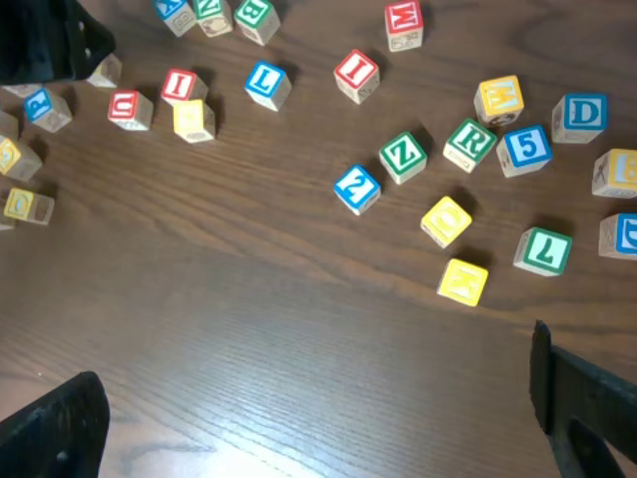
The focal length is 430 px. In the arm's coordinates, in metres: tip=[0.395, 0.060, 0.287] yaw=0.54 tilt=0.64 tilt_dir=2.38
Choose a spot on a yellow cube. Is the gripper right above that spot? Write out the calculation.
Yellow cube: pixel (463, 279)
Going straight down, the gripper lands at: (372, 338)
Offset right in the image: about 0.075 m
Offset up in the image: about 0.049 m
Image right, in the arm's axes = (cos(yaw), sin(yaw)) = (cos(0.54), sin(0.54)) = (0.858, 0.514)
Image up, in the arm's axes = (-sin(yaw), cos(yaw)) = (-0.514, 0.858)
Move = offset right * image right + offset up * image up = 0.075 * (0.858, 0.514) + 0.049 * (-0.514, 0.858) = (0.039, 0.081) m
Target = tip + move = (0.395, 0.060) + (0.039, 0.081) = (0.434, 0.141) m
Distance to move = sqrt(0.039^2 + 0.081^2) = 0.090 m
Lined up (within 0.02 m)? 0.090 >= 0.02, so no
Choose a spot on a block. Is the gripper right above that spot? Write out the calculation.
Block: pixel (623, 170)
Going straight down, the gripper lands at: (372, 338)
Offset right in the image: about 0.197 m
Offset up in the image: about 0.130 m
Image right, in the arm's axes = (cos(yaw), sin(yaw)) = (cos(0.54), sin(0.54)) = (0.858, 0.514)
Image up, in the arm's axes = (-sin(yaw), cos(yaw)) = (-0.514, 0.858)
Move = offset right * image right + offset up * image up = 0.197 * (0.858, 0.514) + 0.130 * (-0.514, 0.858) = (0.102, 0.213) m
Target = tip + move = (0.395, 0.060) + (0.102, 0.213) = (0.497, 0.273) m
Distance to move = sqrt(0.102^2 + 0.213^2) = 0.236 m
Lined up (within 0.02 m)? 0.236 >= 0.02, so no
